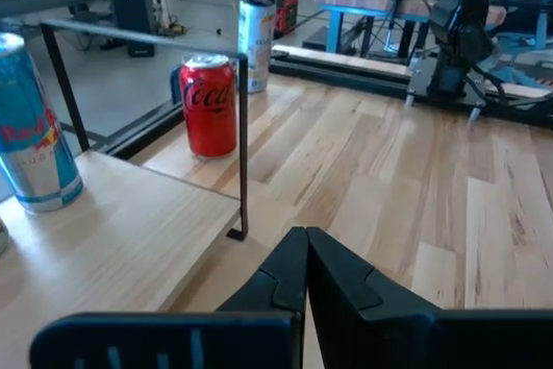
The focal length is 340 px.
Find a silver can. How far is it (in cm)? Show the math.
Position in the image: (260, 45)
Opposite edges: (237, 42), (270, 44)
Apparent size = √((270 − 237)² + (44 − 42)²) = 33 px
True size ≈ 5.7 cm
Distance = focal length × true size / apparent size = 340 × 5.7 / 33 = 58.7 cm
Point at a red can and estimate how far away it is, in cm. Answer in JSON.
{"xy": [207, 73], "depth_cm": 38.3}
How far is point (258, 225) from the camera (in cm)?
35.6
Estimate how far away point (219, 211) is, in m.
0.306
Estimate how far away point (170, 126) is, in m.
0.508
